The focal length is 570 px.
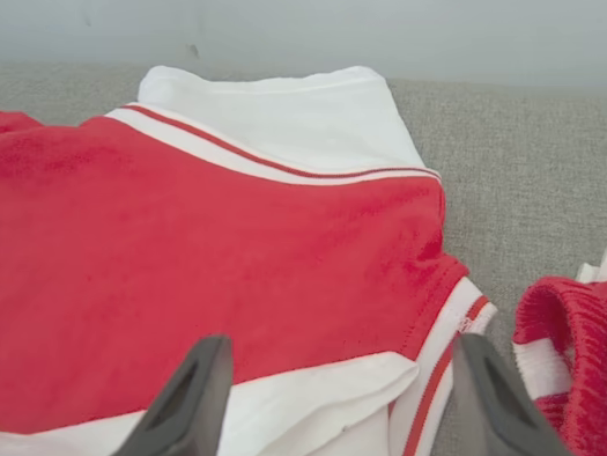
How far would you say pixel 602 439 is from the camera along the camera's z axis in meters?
0.12

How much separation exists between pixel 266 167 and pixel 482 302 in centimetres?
11.1

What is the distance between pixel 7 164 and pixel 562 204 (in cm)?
23.5

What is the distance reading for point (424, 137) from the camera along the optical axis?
0.27 meters

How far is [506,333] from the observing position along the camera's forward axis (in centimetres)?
18.4

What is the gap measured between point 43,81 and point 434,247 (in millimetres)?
244

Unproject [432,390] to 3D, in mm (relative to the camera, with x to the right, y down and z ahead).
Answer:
(40, 51, 171)

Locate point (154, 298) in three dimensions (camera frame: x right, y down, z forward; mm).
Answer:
(-53, 25, 206)

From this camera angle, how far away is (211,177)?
244 millimetres

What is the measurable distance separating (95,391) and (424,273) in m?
0.12

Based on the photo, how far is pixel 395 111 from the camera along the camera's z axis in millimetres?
276

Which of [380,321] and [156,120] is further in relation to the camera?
[156,120]

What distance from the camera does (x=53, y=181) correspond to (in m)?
0.25

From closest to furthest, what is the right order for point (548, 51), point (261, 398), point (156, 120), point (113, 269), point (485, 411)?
point (485, 411)
point (261, 398)
point (113, 269)
point (156, 120)
point (548, 51)

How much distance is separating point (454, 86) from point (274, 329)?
0.18 meters

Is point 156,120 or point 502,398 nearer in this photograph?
point 502,398

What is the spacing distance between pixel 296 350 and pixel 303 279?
2.8 cm

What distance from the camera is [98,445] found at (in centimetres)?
16.5

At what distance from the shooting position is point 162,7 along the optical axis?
48.0cm

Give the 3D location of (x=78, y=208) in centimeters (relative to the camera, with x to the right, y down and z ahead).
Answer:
(-9.1, -0.7, 24.1)

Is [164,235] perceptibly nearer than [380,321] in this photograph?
No

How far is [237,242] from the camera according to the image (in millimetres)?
219

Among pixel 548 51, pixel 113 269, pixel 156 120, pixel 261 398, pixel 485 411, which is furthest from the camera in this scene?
pixel 548 51
